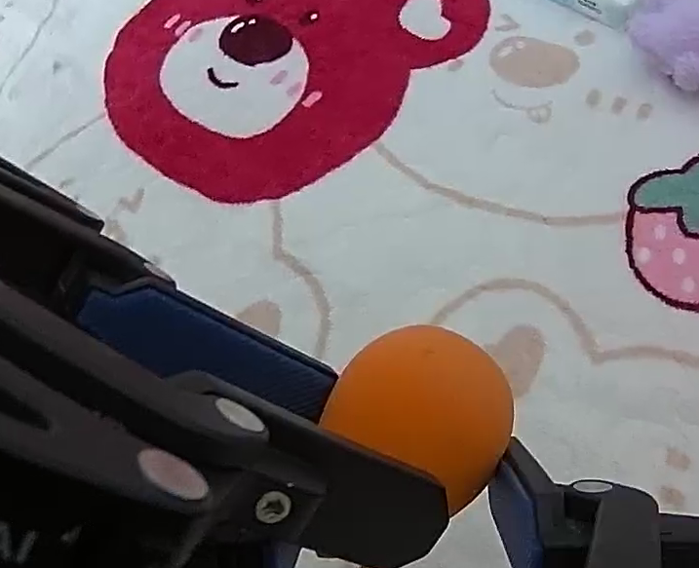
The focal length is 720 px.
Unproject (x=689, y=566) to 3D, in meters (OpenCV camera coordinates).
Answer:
(0.045, 0.038, 0.085)

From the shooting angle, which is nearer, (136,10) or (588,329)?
(588,329)

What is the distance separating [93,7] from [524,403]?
1.343 ft

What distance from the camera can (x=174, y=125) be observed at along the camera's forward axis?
0.39 meters

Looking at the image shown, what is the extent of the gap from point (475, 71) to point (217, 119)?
138 mm

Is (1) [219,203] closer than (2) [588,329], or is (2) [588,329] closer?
(2) [588,329]

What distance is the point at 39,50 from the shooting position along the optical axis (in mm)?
470

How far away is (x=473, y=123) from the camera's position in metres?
0.34

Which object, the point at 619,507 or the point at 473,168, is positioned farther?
the point at 473,168

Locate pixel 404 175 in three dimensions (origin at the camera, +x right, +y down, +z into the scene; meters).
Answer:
(0.025, -0.050, 0.337)

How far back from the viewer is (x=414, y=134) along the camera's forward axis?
13.67 inches

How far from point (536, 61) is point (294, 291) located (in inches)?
6.73

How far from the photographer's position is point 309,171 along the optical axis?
13.78 inches

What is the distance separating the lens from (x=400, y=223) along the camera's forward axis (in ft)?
1.06

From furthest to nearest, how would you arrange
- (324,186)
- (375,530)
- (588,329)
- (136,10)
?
(136,10) → (324,186) → (588,329) → (375,530)

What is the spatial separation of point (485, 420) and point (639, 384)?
17.3 cm

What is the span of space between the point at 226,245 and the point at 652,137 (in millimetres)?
203

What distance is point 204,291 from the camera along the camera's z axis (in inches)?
12.78

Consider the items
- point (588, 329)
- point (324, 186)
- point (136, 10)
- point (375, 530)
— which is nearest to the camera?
point (375, 530)

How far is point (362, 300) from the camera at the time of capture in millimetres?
306

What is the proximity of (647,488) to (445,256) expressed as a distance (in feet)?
0.42

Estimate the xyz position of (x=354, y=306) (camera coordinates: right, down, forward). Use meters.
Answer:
(0.002, 0.009, 0.305)

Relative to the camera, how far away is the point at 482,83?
0.35 m
